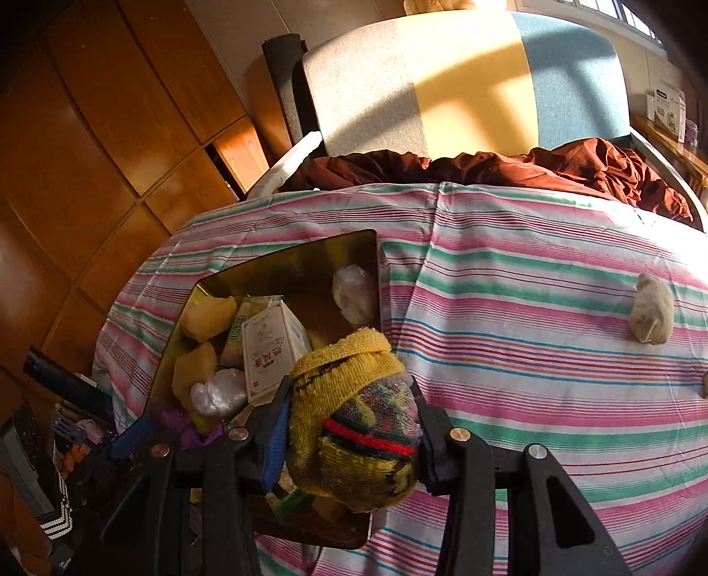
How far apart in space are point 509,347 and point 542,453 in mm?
165

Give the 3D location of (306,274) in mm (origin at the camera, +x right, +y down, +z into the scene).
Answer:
(-52, -43, 333)

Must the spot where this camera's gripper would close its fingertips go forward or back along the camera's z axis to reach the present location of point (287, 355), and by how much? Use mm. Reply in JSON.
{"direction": "forward", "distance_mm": 83}

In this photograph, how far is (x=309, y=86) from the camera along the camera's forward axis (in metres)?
0.734

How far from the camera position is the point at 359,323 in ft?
0.865

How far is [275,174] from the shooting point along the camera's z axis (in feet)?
2.318

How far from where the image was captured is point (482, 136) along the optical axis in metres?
0.648

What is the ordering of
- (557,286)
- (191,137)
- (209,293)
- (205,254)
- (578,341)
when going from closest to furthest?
(578,341) < (557,286) < (209,293) < (205,254) < (191,137)

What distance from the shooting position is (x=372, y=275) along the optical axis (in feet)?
0.829

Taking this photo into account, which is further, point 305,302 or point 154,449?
point 305,302

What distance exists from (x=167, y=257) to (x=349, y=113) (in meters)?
0.752

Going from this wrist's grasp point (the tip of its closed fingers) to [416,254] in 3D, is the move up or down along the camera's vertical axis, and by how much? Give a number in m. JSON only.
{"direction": "up", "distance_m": 0.099}

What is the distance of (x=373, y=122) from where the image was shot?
0.763 meters

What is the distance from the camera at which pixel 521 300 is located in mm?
224

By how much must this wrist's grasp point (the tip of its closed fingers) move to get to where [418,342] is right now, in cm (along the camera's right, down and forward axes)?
(6.1, -0.7, 10.6)

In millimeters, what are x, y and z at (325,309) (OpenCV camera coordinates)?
(-25, -1, 302)

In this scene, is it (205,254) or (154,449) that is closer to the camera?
(154,449)

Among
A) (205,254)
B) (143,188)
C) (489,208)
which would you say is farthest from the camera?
(143,188)

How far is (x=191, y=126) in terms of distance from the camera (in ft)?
2.703

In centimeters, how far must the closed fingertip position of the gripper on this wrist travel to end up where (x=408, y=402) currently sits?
4.6

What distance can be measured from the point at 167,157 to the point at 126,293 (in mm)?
569

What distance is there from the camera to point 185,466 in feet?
0.204

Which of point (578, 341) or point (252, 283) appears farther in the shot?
point (252, 283)

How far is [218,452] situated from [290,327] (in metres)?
0.174

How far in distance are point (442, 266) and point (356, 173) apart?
1.099 feet

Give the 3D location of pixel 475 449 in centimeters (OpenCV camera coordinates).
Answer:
(3.8, 4.2, 6.8)

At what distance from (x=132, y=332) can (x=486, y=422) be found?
66.2cm
